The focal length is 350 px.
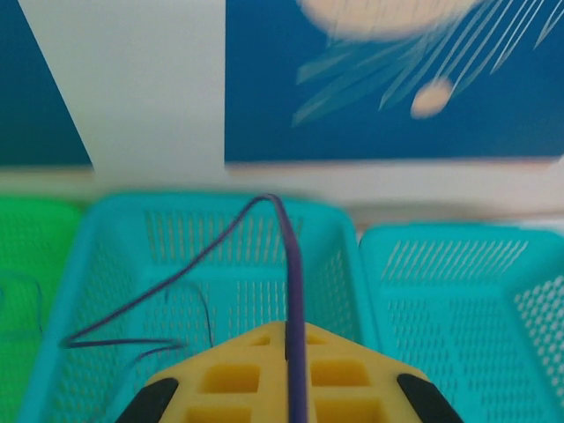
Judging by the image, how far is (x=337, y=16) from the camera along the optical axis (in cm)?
24.2

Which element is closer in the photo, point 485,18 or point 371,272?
point 485,18

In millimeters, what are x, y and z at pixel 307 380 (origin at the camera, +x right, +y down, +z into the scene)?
(4, 31, 63)

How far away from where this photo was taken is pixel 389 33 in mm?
258

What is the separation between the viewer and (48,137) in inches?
11.51

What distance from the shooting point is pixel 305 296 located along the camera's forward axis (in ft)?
1.357

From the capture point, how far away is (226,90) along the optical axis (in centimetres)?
27.9

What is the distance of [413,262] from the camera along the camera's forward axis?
0.400m

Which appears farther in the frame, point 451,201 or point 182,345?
point 451,201

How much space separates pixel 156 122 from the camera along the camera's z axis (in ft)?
0.968

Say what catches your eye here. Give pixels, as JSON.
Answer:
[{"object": "purple-blue cable", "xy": [293, 265]}]

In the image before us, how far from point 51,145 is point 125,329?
192 millimetres

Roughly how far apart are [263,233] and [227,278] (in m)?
0.077

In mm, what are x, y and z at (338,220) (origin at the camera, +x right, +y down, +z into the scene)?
(59, 10, 362)

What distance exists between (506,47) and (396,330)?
0.307 meters

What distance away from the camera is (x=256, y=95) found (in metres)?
0.287

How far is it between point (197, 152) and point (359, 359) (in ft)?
0.956
